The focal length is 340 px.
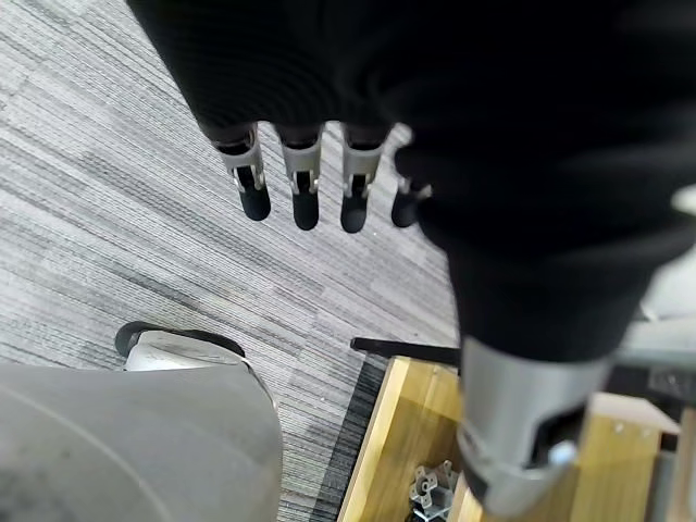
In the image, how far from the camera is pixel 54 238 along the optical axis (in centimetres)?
46.3

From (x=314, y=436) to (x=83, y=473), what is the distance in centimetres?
58.1

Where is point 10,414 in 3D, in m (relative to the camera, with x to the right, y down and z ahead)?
(-0.087, 0.034, 0.085)

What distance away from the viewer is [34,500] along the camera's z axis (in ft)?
0.241

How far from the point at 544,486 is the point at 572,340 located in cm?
3.2

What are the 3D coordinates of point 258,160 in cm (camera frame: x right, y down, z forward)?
(-4.2, -5.2, 14.5)

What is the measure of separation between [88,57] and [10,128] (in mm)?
150

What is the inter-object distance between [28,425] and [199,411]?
0.055 metres

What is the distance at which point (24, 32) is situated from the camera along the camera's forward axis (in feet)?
1.494

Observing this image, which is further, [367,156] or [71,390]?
[367,156]

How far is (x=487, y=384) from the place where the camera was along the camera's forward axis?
58 millimetres

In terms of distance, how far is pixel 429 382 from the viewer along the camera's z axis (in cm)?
60.4

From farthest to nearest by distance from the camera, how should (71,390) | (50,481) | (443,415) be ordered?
(443,415) > (71,390) > (50,481)

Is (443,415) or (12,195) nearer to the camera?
(12,195)

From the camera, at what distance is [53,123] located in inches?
18.48

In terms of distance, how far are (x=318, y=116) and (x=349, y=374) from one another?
0.617 meters

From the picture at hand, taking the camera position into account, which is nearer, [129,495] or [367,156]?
[129,495]

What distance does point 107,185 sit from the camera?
0.495 meters

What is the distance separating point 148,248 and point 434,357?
451 millimetres

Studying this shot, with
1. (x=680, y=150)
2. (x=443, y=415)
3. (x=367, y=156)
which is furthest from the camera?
(x=443, y=415)

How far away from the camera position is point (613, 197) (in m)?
0.041

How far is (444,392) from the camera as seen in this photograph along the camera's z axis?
0.614m

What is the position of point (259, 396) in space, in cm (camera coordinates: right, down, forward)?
(-5.8, 6.9, 20.4)
